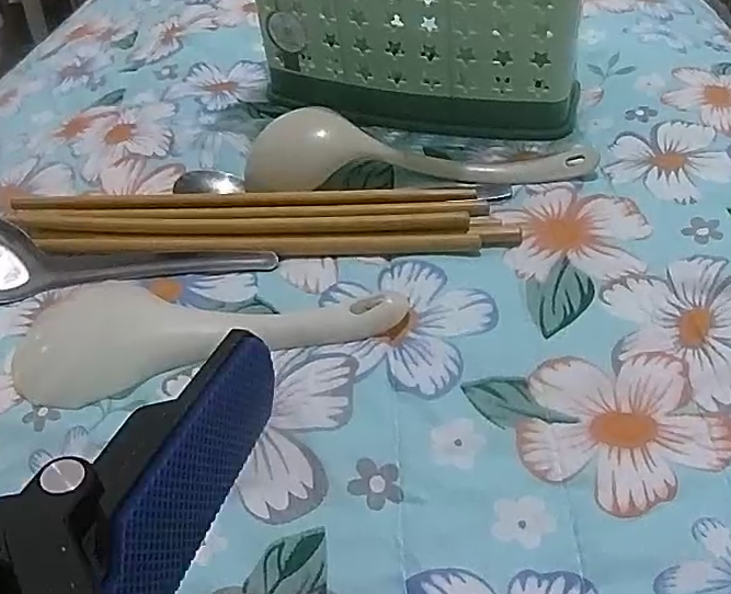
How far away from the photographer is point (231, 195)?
0.302m

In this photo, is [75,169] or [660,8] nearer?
[75,169]

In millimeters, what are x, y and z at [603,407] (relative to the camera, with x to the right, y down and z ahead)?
(77, 39, 215)

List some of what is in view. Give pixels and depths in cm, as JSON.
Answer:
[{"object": "cloth", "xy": [659, 259], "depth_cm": 25.7}]

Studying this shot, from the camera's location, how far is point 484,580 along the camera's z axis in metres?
0.179

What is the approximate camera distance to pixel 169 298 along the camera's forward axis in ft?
0.900

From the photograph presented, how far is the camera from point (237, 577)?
0.621ft

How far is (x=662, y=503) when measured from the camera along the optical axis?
18.3cm

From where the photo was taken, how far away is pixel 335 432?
22.2cm

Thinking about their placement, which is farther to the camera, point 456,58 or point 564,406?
point 456,58

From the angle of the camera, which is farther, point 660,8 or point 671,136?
point 660,8

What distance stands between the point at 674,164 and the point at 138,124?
0.932 feet

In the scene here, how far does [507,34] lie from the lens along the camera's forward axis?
0.972 ft

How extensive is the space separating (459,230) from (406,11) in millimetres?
112

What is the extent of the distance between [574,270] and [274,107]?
0.678 feet

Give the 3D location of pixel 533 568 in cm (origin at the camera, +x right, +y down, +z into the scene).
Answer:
(4.3, 7.9, 17.9)

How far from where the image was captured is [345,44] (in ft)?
1.088

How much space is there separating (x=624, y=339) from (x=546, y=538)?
0.083 metres
